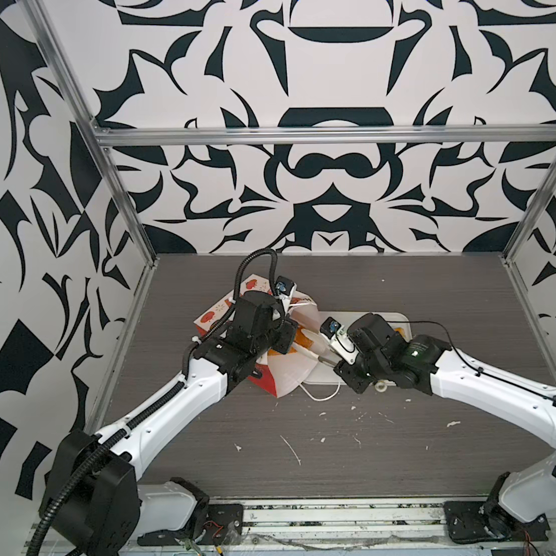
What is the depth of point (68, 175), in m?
0.887
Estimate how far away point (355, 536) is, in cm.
74.1
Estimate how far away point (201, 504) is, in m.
0.671
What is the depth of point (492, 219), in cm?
116.6
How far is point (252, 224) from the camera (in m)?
1.185
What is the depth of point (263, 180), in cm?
107.3
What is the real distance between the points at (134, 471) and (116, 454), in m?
0.034
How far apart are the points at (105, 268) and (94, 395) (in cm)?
33.5
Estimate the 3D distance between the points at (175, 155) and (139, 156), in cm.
9.5
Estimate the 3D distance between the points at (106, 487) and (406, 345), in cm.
45.7
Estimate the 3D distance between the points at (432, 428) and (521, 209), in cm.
72.3
